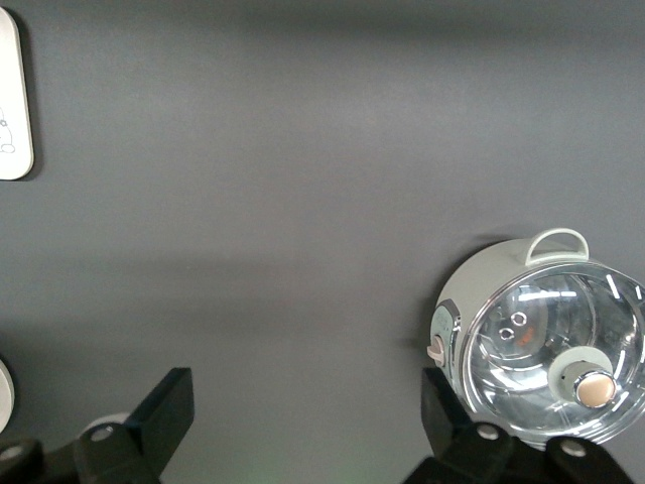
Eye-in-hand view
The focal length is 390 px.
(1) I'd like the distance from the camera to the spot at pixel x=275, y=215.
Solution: roughly 548 mm
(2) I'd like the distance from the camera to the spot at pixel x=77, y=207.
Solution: roughly 546 mm
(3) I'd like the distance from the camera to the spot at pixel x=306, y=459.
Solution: roughly 631 mm
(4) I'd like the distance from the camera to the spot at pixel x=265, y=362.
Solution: roughly 595 mm
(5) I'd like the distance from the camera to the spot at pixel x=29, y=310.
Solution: roughly 578 mm
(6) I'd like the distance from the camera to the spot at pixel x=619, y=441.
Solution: roughly 631 mm
